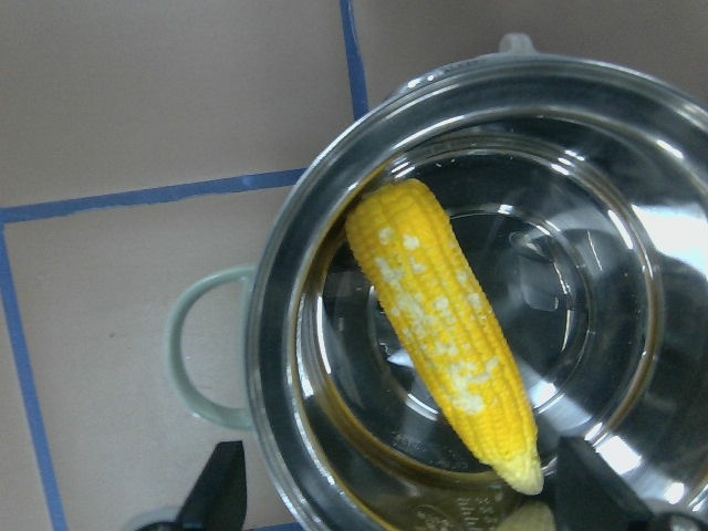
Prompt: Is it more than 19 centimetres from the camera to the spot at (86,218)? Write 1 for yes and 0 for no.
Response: 1

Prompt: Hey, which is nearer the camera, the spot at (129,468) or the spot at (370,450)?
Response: The spot at (370,450).

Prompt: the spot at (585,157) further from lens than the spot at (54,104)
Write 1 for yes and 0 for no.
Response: 0

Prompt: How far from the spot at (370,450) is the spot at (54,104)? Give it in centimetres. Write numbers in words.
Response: Twenty-nine centimetres.

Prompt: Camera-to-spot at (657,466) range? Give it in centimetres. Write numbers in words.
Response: Twenty-six centimetres.

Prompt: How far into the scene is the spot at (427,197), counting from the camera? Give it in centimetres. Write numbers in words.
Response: Twenty-five centimetres.

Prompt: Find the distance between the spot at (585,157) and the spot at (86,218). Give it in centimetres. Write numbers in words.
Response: Thirty centimetres.

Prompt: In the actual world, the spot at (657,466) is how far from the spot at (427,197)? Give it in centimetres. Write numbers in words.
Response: Eighteen centimetres.

